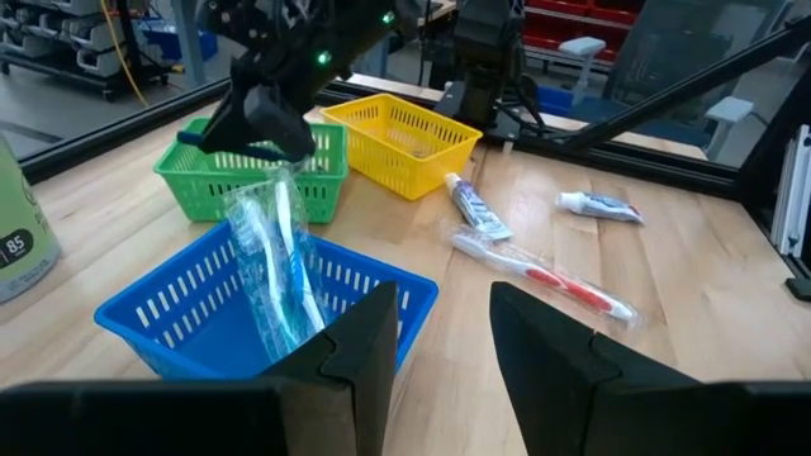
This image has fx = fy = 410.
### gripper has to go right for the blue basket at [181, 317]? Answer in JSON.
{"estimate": false}

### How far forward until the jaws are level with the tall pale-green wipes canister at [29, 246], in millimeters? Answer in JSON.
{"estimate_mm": 158}

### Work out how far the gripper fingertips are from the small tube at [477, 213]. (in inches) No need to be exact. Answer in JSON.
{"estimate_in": 12}

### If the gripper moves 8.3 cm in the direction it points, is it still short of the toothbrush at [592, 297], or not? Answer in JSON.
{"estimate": true}

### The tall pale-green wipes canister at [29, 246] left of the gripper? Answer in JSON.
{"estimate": true}

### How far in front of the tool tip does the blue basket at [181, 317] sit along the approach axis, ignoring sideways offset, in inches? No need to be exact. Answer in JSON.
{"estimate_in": 5}

